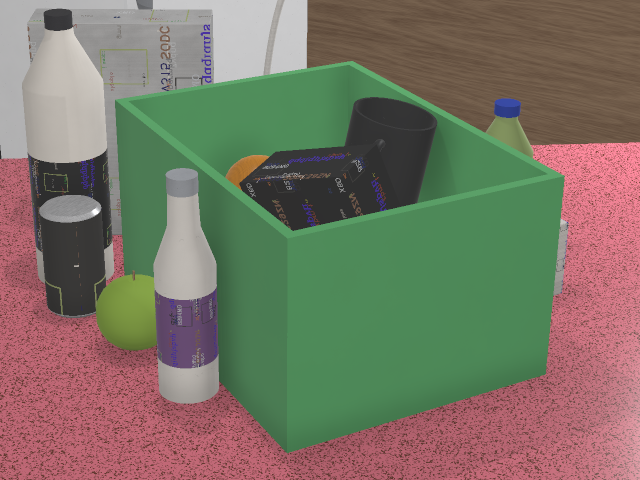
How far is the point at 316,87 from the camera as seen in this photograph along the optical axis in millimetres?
1590

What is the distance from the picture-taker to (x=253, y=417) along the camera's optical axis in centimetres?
131.4

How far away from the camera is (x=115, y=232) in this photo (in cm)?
168.1

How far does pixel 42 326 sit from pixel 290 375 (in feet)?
1.211

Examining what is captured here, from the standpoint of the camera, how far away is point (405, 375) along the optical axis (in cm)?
129.6

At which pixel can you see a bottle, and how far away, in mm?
[186,298], 1285 mm

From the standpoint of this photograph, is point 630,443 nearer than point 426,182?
Yes

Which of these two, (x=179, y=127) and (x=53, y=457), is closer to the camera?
(x=53, y=457)

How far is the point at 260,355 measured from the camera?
1.268 m

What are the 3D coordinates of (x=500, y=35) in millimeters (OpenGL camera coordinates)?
(573, 649, -4319)

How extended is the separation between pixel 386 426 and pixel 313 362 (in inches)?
4.69

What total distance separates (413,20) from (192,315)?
3.308 metres

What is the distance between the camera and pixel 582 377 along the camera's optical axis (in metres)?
1.389

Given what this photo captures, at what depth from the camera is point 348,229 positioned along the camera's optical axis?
1195mm

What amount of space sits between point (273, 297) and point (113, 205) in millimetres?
506

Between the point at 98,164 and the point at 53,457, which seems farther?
the point at 98,164

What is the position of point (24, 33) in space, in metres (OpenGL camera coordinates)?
(-0.703, 0.491, -3.235)

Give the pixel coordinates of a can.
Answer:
(72, 254)

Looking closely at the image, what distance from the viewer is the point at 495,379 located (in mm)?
1360
